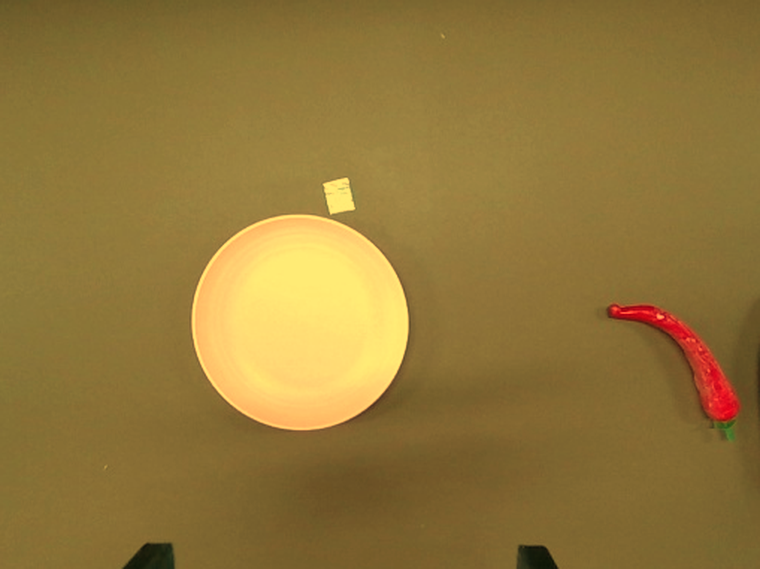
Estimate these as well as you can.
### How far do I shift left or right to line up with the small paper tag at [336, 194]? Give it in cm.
3.5cm left

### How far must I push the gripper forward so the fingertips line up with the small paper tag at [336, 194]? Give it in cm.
approximately 39.3cm

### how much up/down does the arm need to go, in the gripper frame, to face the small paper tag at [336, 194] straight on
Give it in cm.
16.4cm up

